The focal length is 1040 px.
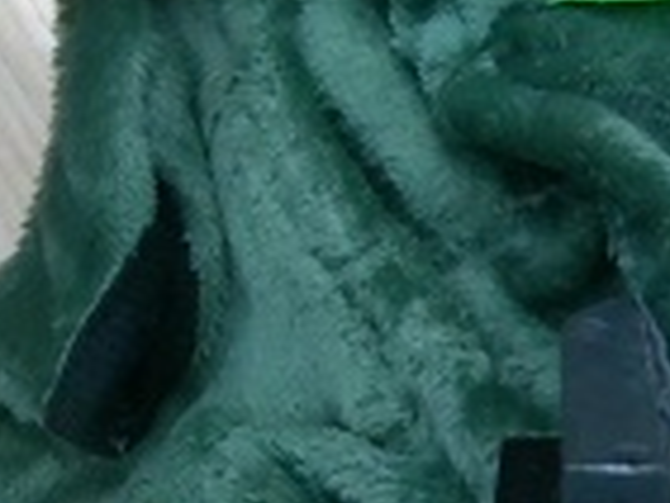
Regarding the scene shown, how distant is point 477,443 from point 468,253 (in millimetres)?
29

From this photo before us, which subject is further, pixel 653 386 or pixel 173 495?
pixel 173 495

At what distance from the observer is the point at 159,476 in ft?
0.55

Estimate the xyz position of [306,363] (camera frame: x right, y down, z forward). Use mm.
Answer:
(-3, 16, 152)

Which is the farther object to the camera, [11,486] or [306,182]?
[11,486]

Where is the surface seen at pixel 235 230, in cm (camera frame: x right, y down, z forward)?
(-1.4, -0.3, 16.5)

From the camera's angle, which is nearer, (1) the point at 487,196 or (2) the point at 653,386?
(2) the point at 653,386

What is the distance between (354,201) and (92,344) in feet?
0.16

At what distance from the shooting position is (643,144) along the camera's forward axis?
10.5cm

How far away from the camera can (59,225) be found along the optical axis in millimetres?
173

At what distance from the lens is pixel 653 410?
0.08 metres

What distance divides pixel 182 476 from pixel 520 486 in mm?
91

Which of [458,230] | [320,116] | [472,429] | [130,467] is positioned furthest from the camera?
[130,467]

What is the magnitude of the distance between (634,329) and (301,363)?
6.6cm

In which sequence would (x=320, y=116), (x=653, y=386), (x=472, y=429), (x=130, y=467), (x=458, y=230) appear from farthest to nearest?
(x=130, y=467) → (x=320, y=116) → (x=458, y=230) → (x=472, y=429) → (x=653, y=386)

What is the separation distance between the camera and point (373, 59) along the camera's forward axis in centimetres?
15.4

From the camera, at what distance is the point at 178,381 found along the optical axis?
6.91 inches

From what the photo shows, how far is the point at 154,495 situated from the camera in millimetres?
168

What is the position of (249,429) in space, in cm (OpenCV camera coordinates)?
(-1.1, 2.6, 15.5)

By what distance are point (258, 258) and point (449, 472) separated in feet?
0.18

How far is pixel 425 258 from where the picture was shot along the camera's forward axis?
0.456 ft

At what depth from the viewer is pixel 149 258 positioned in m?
0.17

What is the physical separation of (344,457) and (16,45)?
22.8 centimetres
